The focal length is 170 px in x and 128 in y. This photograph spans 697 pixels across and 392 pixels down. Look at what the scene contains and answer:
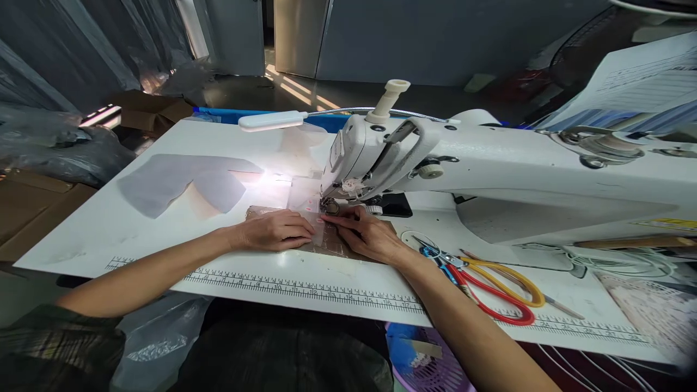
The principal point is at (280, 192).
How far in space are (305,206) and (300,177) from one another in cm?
9.4

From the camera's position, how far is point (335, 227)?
31.0cm

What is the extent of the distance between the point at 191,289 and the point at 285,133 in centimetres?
48.9

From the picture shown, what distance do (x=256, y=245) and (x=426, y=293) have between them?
0.23m

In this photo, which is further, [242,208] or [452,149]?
[242,208]

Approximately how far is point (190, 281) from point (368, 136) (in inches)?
13.04

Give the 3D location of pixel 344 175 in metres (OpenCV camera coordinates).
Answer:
(0.066, -0.023, 0.176)

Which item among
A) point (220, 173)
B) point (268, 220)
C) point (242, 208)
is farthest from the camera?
point (220, 173)

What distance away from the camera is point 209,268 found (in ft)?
0.86

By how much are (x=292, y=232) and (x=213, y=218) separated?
0.16 meters

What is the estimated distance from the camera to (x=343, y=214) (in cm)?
31.8

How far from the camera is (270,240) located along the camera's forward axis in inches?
9.43

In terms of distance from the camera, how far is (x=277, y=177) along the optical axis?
1.263 feet

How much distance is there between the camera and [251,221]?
265 mm

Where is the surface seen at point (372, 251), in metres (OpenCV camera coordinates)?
(0.135, 0.116, 0.251)

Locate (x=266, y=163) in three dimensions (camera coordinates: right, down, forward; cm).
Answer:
(-3.6, -9.4, 41.3)

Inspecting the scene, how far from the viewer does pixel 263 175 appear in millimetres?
387

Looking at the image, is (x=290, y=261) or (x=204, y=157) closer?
(x=290, y=261)

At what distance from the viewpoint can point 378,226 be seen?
0.26 meters

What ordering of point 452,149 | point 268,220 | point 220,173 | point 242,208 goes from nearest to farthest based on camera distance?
point 452,149
point 268,220
point 242,208
point 220,173

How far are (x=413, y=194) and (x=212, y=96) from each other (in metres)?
3.94

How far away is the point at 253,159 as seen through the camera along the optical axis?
42.1 centimetres
